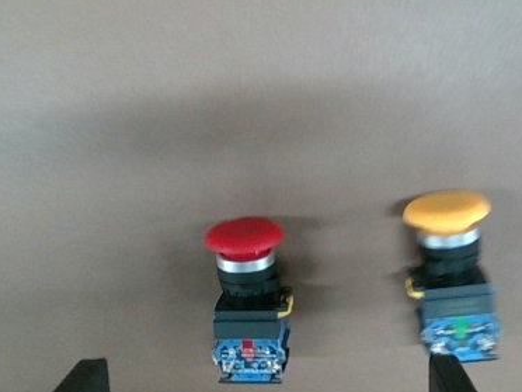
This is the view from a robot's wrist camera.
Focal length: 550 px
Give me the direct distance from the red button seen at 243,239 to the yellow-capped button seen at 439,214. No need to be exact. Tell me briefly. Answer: About 9 centimetres, straight-line.
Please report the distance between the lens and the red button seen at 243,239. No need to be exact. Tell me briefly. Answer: Roughly 26 centimetres from the viewpoint.
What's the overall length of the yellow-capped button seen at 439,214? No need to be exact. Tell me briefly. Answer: around 4 centimetres
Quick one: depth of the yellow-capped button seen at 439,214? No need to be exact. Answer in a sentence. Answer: It's 24 centimetres away.
